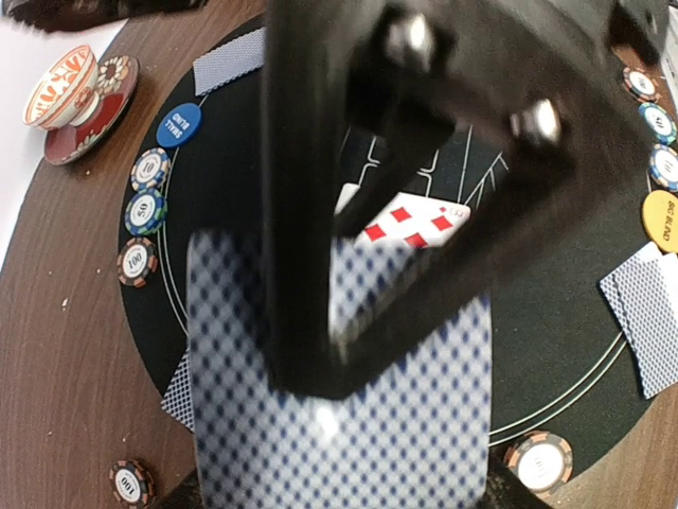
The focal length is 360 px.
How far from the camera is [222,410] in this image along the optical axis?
6.2 cm

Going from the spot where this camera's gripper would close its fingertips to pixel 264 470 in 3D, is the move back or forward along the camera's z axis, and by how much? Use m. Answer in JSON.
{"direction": "back", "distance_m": 0.032}

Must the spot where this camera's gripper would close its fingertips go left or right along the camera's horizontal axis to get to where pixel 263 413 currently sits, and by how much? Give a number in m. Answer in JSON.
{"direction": "left", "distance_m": 0.017}

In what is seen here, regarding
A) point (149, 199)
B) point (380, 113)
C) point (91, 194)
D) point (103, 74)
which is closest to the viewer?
point (380, 113)

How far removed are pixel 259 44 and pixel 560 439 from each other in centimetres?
39.5

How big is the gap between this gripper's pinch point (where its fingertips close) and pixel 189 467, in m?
0.179

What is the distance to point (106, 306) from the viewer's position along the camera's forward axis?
0.249 meters

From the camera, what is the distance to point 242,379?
2.53 inches

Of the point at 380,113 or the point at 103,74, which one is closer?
the point at 380,113

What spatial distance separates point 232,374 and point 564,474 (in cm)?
19.3

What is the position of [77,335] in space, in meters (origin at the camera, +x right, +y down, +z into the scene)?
(-0.238, 0.062, 0.248)

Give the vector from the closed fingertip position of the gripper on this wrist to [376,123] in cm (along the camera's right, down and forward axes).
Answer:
(0.8, -10.1, 2.2)

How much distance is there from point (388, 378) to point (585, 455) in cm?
18.9

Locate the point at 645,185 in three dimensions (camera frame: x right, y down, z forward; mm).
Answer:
(220, -59, 197)

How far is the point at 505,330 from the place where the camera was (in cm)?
19.3

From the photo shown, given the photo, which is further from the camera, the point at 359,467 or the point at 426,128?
the point at 426,128

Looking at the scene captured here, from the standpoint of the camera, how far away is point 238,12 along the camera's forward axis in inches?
12.88

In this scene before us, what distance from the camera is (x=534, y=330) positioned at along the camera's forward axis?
0.621ft

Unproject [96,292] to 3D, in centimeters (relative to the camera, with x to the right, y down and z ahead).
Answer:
(-21.7, 2.3, 25.5)

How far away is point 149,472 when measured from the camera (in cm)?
20.6

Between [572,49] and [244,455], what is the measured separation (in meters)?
0.086

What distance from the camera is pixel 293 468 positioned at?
0.202ft

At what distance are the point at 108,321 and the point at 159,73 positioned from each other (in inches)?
10.66

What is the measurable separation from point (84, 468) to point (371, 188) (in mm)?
323

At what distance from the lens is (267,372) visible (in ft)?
0.213

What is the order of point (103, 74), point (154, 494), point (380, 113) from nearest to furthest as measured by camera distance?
point (380, 113), point (154, 494), point (103, 74)

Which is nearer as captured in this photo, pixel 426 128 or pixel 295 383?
pixel 295 383
